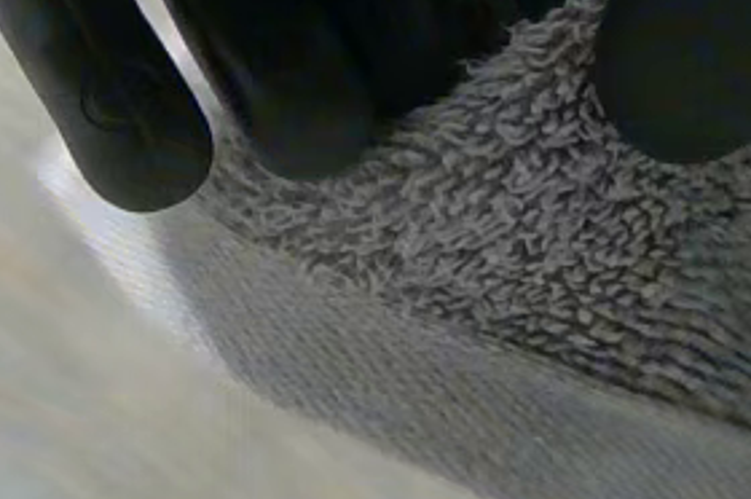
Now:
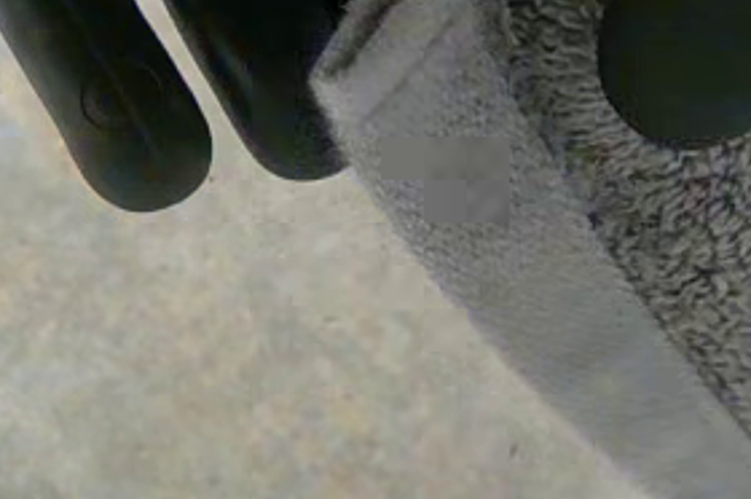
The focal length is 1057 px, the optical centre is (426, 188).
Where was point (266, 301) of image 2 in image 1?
[231, 383]
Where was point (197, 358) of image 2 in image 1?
[162, 457]
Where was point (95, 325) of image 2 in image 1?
[44, 437]
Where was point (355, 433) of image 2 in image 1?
out of view
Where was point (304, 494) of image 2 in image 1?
out of view
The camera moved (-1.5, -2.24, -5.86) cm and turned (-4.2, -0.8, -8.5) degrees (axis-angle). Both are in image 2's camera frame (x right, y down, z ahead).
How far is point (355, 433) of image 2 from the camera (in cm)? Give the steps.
In image 1: out of view, so can't triangulate
Depth ≈ 69.7 cm
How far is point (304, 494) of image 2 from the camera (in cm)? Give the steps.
In image 1: out of view, so can't triangulate
Depth ≈ 69.3 cm
